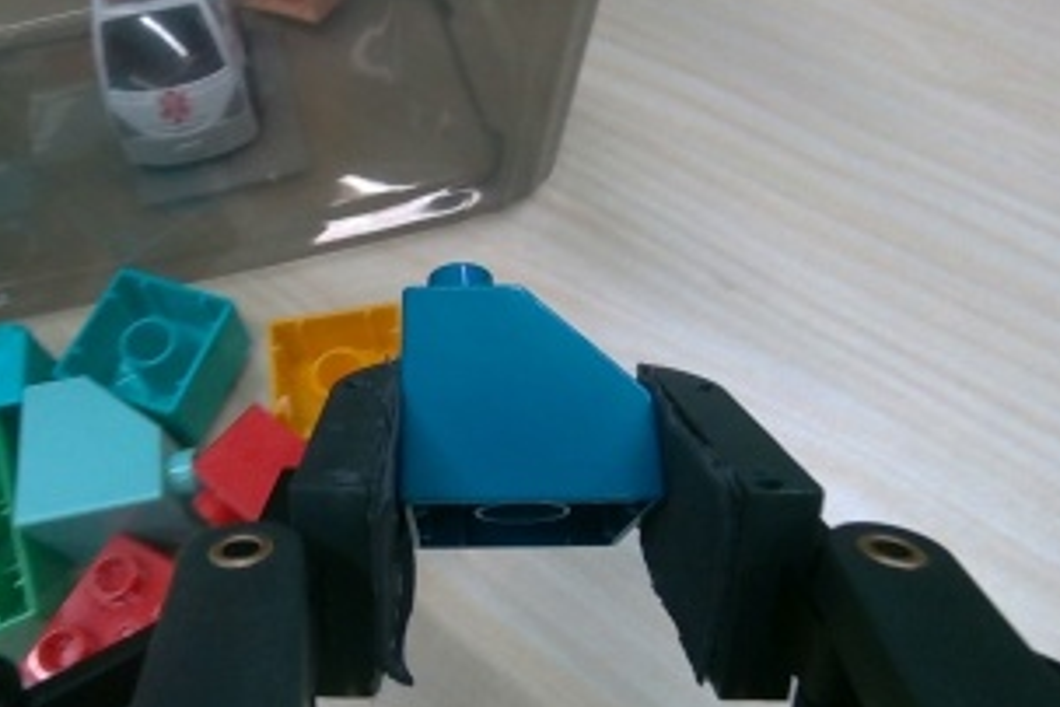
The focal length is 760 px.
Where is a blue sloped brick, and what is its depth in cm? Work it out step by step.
Location: (512, 421)
Opposite edges: (530, 295), (530, 544)
Apparent size = 544 - 295 = 249 px
Real size ≈ 3.3 cm
Depth = focal length · real size / apparent size = 760 · 3.3 / 249 = 10.1 cm
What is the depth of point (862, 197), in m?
0.223
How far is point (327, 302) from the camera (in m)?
0.208
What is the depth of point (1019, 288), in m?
0.207
